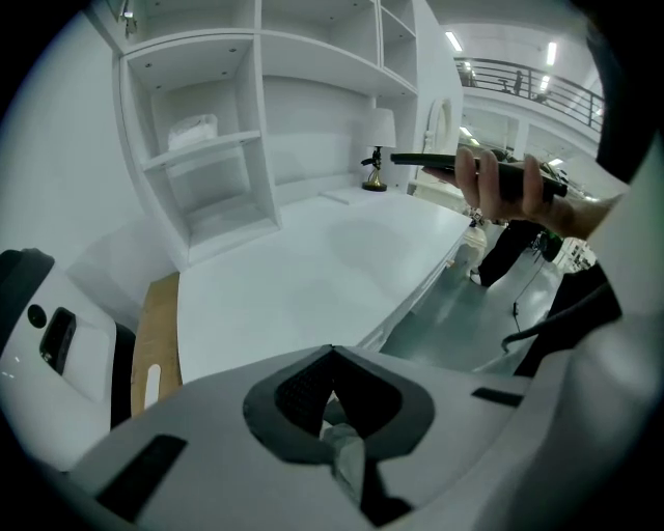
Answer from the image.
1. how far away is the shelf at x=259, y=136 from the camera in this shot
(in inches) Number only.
11.3
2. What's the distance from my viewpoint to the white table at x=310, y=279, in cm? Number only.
29.5
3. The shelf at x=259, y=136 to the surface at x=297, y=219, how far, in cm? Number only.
27.6
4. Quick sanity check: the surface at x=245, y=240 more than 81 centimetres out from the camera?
no
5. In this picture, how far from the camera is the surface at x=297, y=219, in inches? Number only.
20.3
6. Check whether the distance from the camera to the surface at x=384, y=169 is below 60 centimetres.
no
